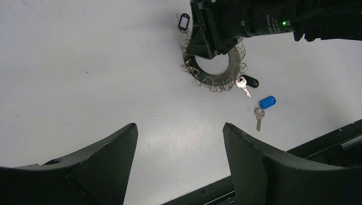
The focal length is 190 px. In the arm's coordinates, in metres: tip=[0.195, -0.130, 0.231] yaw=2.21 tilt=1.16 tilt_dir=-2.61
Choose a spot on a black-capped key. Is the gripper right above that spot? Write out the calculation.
Black-capped key: pixel (251, 81)
Spot straight below the gripper: (155, 143)
Error right in the picture ≈ 0.215 m
Error up in the picture ≈ 0.143 m
Picture right, in the arm's axes = (cos(yaw), sin(yaw)) = (cos(2.21), sin(2.21)) = (-0.597, 0.803)
Picture up, in the arm's axes = (-sin(yaw), cos(yaw)) = (-0.803, -0.597)
Move = error right × picture right + error up × picture up = 0.215 × (-0.597, 0.803) + 0.143 × (-0.803, -0.597) = (-0.243, 0.087) m
New position = tip + move = (0.195, -0.130) + (-0.243, 0.087) = (-0.048, -0.043) m
Length of the move = √((-0.243)² + 0.087²) = 0.258 m
Lined up (within 0.02 m)? 0.258 ≥ 0.02, so no
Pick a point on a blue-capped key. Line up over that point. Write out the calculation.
Blue-capped key: pixel (268, 102)
Spot straight below the gripper: (155, 143)
Error right in the picture ≈ 0.250 m
Error up in the picture ≈ 0.096 m
Picture right, in the arm's axes = (cos(yaw), sin(yaw)) = (cos(2.21), sin(2.21)) = (-0.597, 0.803)
Picture up, in the arm's axes = (-sin(yaw), cos(yaw)) = (-0.803, -0.597)
Move = error right × picture right + error up × picture up = 0.250 × (-0.597, 0.803) + 0.096 × (-0.803, -0.597) = (-0.226, 0.143) m
New position = tip + move = (0.195, -0.130) + (-0.226, 0.143) = (-0.031, 0.013) m
Length of the move = √((-0.226)² + 0.143²) = 0.267 m
Already lined up (within 0.02 m)? 0.267 ≥ 0.02, so no
